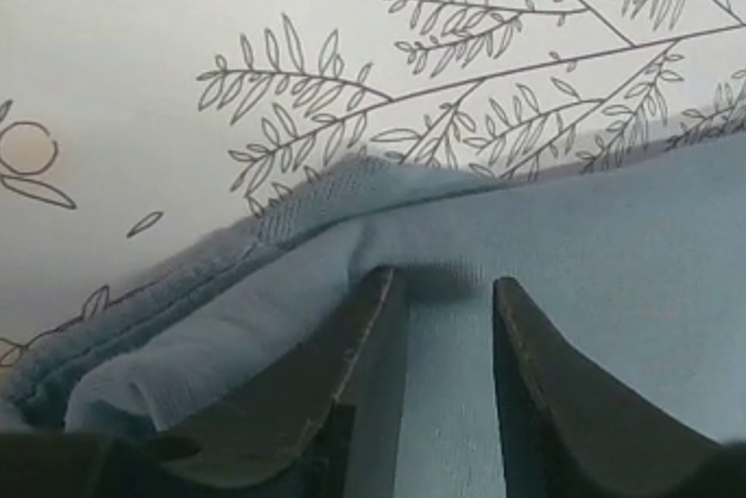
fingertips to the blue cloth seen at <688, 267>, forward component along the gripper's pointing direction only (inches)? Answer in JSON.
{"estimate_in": 1.3}
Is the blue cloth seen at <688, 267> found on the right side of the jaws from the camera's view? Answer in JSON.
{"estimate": true}
